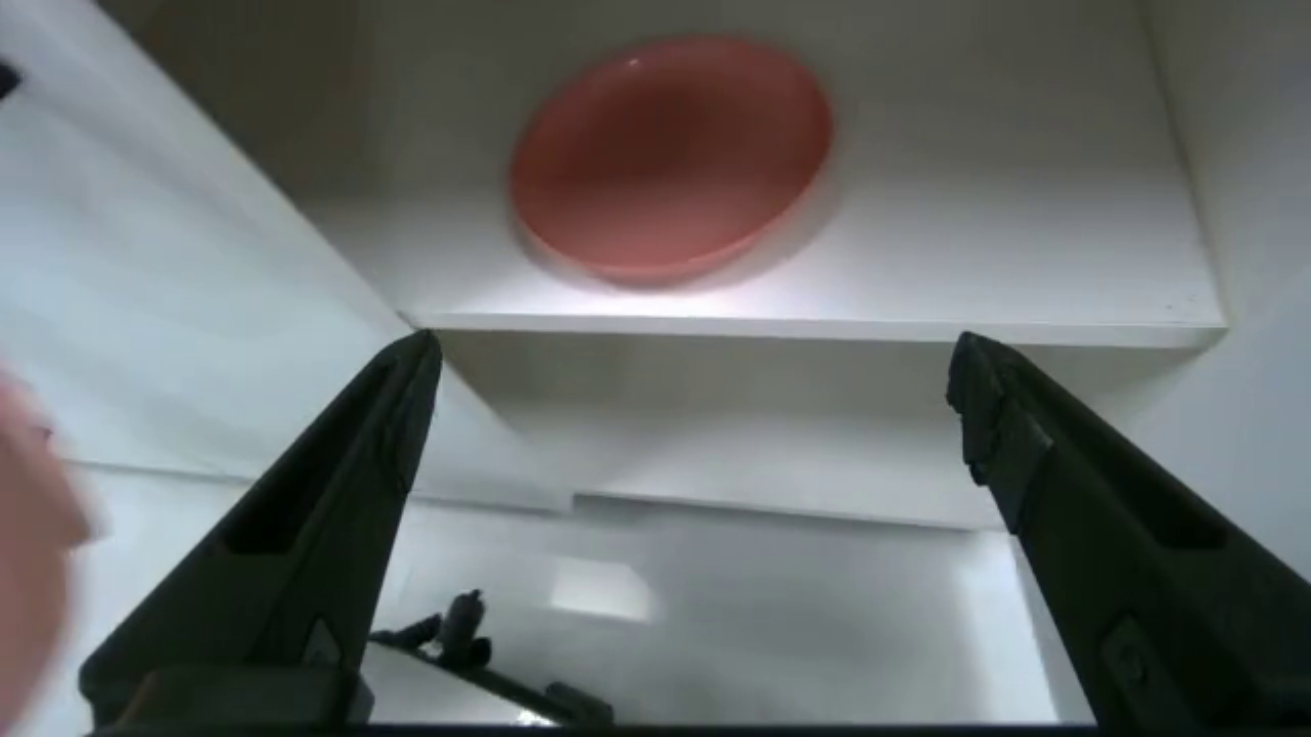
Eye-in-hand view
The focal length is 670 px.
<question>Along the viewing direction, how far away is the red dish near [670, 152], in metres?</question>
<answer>0.328</answer>
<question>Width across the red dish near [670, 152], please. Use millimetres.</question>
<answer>154</answer>
